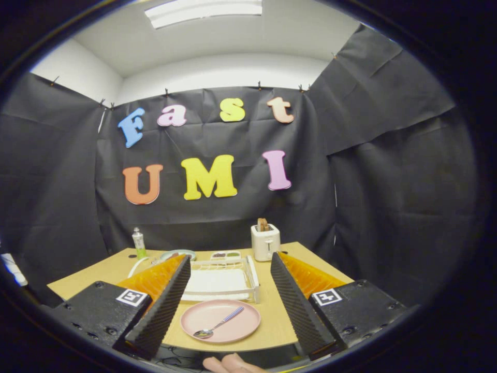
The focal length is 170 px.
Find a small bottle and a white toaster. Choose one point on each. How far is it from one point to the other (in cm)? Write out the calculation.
Small bottle: pixel (138, 242), depth ≈ 75.4 cm
White toaster: pixel (265, 241), depth ≈ 72.8 cm
Offset in the image plane ≈ 65.8 cm
Depth offset = 75.4 - 72.8 = 2.6 cm
Distance = √(offset in the image plane² + depth offset²) = √(65.8² + 2.6²) = 65.9 cm
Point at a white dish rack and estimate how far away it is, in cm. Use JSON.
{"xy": [222, 282], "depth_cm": 52.9}
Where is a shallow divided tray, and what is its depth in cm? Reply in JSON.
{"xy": [226, 255], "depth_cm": 83.5}
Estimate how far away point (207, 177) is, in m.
1.088
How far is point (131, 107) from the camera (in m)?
1.072
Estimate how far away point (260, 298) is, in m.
0.405
